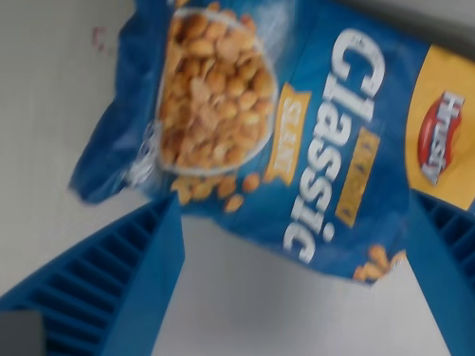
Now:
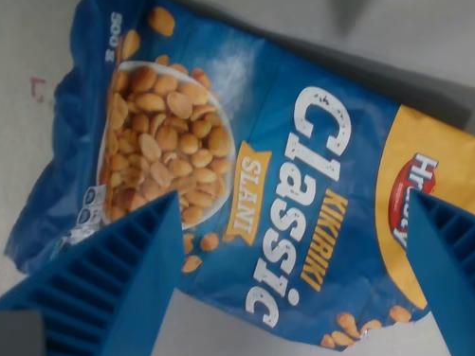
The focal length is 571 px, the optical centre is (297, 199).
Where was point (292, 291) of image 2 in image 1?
[327, 226]
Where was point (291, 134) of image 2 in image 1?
[329, 76]
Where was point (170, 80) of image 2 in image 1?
[219, 27]
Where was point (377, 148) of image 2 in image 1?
[408, 87]
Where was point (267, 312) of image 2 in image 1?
[304, 248]
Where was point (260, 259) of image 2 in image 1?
[297, 198]
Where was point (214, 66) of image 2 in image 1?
[260, 12]
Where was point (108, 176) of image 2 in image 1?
[164, 115]
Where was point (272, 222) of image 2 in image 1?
[309, 162]
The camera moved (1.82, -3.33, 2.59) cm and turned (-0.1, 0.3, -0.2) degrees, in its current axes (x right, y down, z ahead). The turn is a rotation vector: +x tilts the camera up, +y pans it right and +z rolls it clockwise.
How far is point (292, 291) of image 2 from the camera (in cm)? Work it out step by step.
Match in image 1: (327, 226)
Lens distortion: small
Without the rotation = (327, 226) rotated by (0.1, -0.3, 0.2) degrees = (324, 225)
Disparity in y = 225 - 291 = -66 px
Pixels from centre = 225 - 199 = 26 px
Depth = (focal length * move down - pixels from centre * move ahead) / disparity = (571 * (-3.33) - 26 * 2.59) / (-66) = (-1901.43 - 67.34) / (-66) = -1968.77 / (-66) = 29.8 cm
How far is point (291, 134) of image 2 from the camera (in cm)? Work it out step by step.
Match in image 1: (329, 76)
Lens distortion: small
Without the rotation = (329, 76) rotated by (0.1, -0.3, 0.2) degrees = (326, 75)
Disparity in y = 75 - 134 = -59 px
Pixels from centre = 75 - 199 = -124 px
Depth = (focal length * move down - pixels from centre * move ahead) / disparity = (571 * (-3.33) - (-124) * 2.59) / (-59) = (-1901.43 - (-321.16)) / (-59) = -1580.27 / (-59) = 26.8 cm
